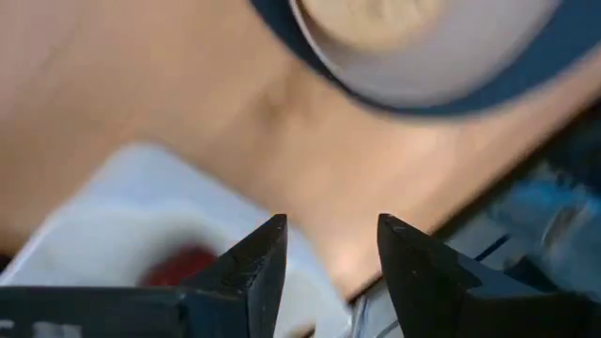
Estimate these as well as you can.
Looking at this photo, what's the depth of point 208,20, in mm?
175 millimetres from the camera.

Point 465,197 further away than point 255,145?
Yes.

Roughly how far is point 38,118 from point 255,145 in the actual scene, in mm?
The distance is about 130 millimetres.

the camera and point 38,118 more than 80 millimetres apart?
Yes.

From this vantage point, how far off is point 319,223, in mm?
About 282 millimetres from the camera.

